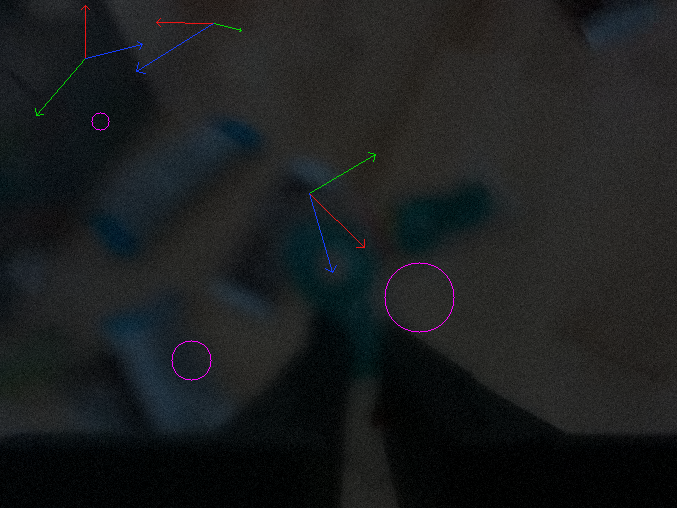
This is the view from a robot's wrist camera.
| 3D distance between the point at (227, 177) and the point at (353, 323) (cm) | 15.4 |
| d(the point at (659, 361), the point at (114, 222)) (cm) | 22.7 |
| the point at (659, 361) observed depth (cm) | 15.2 |
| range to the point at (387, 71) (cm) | 24.6 |
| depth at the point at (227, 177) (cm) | 23.3 |
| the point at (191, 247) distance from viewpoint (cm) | 21.5 |
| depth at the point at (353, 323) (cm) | 10.3 |
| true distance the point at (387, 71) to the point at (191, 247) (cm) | 13.9 |
